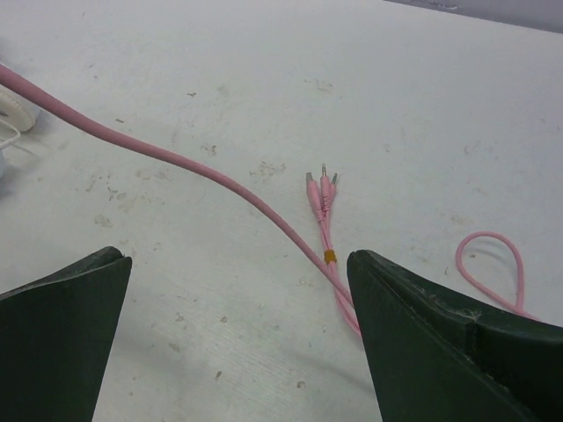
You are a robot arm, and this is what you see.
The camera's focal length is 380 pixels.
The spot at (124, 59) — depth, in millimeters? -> Maybe 498 mm.
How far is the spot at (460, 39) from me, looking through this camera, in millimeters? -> Estimated at 510 mm.
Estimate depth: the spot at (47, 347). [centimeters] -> I'd say 8.5 cm.
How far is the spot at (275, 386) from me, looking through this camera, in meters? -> About 0.285 m from the camera.
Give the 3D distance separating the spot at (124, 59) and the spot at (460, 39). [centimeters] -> Around 44.2 cm, point to point.
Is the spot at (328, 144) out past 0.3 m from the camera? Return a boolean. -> True
